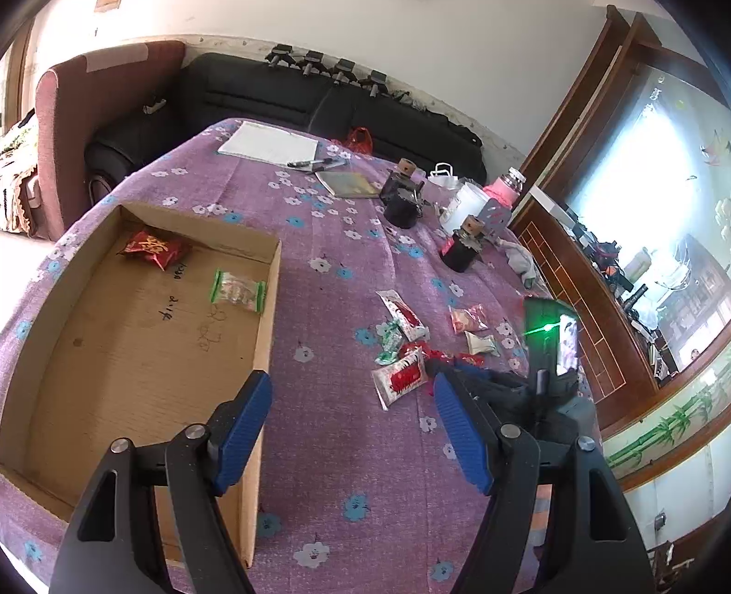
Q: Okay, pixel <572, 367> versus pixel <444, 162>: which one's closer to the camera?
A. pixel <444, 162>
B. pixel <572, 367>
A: B.
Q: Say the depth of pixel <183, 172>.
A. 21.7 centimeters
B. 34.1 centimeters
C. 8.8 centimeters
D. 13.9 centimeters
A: B.
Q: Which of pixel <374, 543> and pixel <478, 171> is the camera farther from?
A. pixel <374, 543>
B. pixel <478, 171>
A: B.
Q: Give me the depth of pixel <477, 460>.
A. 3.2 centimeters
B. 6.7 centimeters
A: B.
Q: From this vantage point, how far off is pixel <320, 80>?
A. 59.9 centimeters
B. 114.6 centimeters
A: B.
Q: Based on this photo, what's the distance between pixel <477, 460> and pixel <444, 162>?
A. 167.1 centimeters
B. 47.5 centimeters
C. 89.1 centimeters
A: A.
